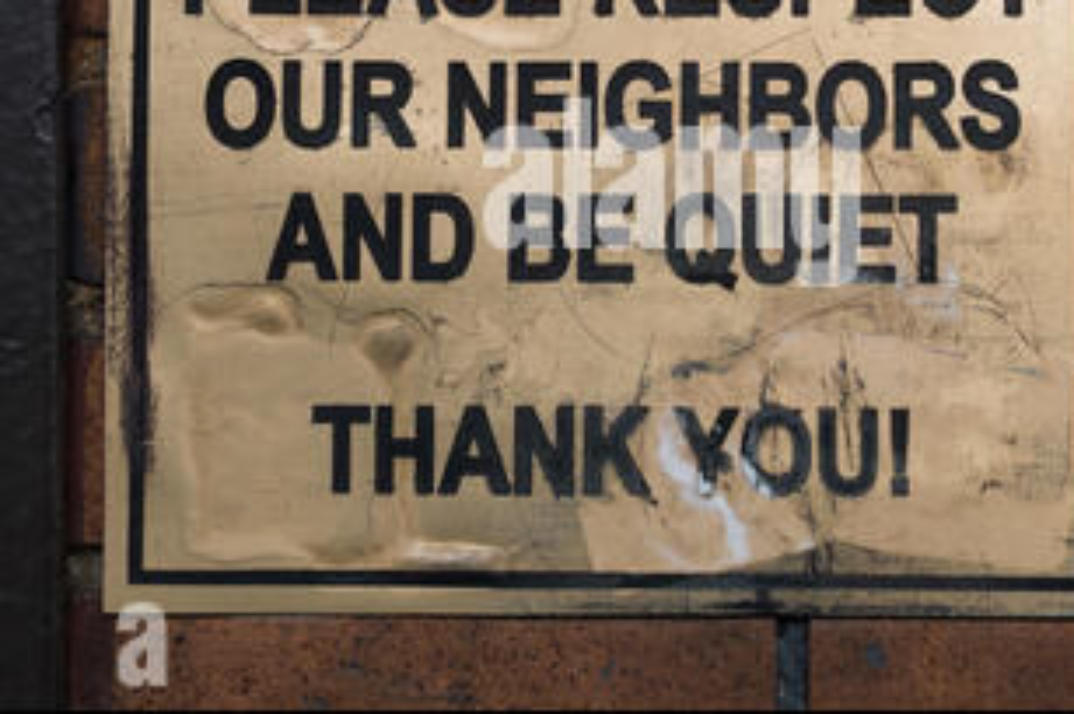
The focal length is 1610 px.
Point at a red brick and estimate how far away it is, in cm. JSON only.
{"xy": [435, 659], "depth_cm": 41.0}
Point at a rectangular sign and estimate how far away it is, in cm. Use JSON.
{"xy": [617, 225], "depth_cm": 41.6}
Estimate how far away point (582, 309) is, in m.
0.414
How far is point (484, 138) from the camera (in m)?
0.417
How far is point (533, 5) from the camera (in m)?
0.418
